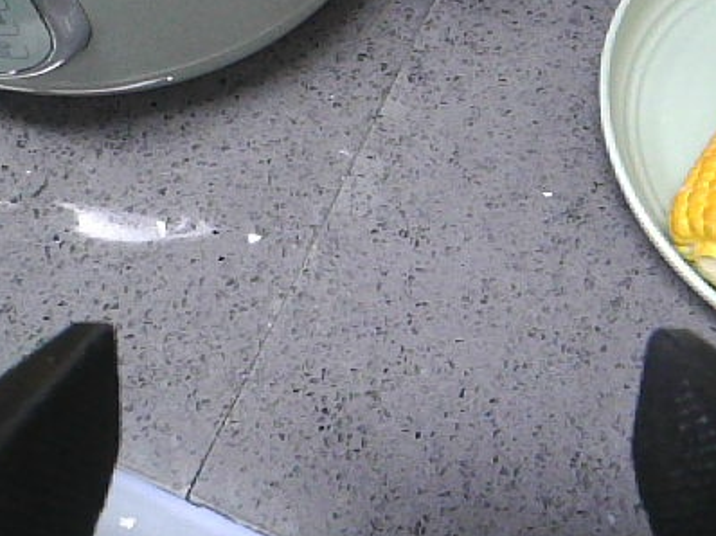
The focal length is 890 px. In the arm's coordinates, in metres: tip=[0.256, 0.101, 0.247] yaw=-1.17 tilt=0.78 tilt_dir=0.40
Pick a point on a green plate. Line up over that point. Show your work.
Green plate: pixel (713, 6)
Spot straight below the gripper: (377, 488)
Error right in the image ≈ 0.131 m
Error up in the image ≈ 0.187 m
Image right, in the arm's axes = (cos(yaw), sin(yaw)) = (cos(-1.17), sin(-1.17)) = (0.390, -0.921)
Image up, in the arm's axes = (-sin(yaw), cos(yaw)) = (0.921, 0.390)
Move = error right × image right + error up × image up = 0.131 × (0.390, -0.921) + 0.187 × (0.921, 0.390) = (0.223, -0.048) m
New position = tip + move = (0.256, 0.101) + (0.223, -0.048) = (0.479, 0.053) m
Length of the move = √(0.223² + (-0.048)²) = 0.228 m
Already lined up (within 0.02 m)? 0.228 ≥ 0.02, so no
